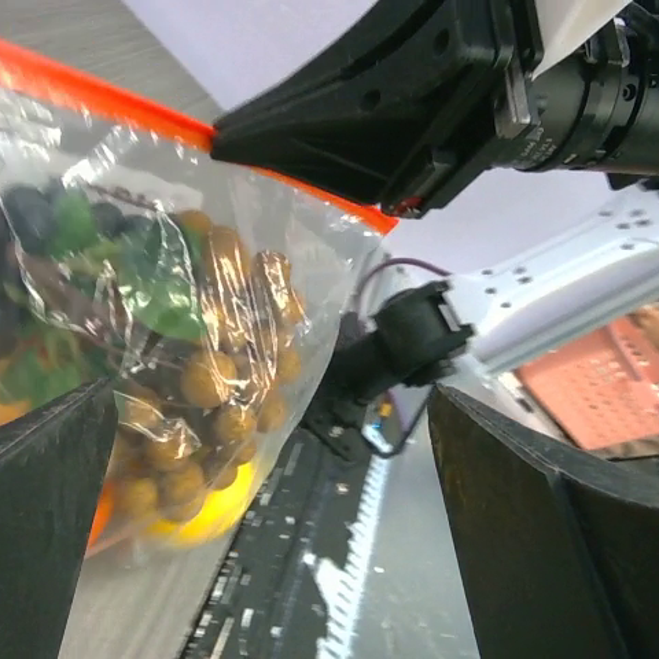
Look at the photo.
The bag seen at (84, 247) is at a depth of 21.3 centimetres.
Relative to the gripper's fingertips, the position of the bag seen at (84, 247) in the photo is higher.
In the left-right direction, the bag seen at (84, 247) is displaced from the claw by 7.5 centimetres to the left.
